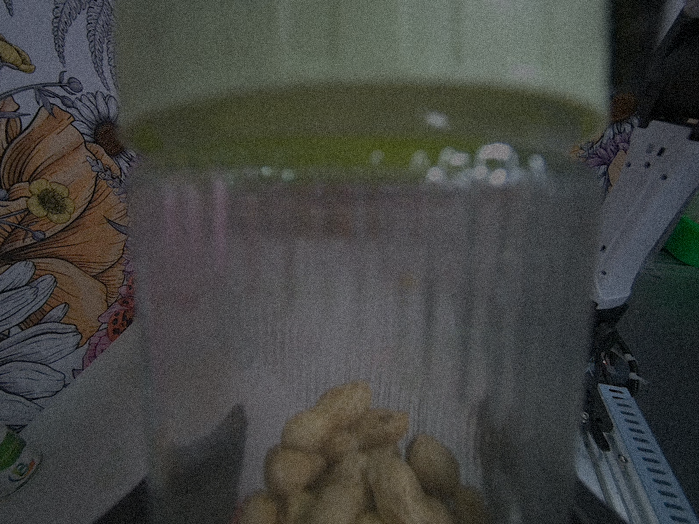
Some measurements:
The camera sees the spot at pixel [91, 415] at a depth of 465 millimetres.
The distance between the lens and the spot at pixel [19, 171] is 431 millimetres.
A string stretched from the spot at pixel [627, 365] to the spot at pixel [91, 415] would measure 814 millimetres.
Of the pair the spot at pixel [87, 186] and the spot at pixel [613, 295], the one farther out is the spot at pixel [87, 186].
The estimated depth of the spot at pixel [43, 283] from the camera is 472 millimetres.
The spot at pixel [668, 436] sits 367 millimetres from the camera.
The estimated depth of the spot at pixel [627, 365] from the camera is 434 millimetres.
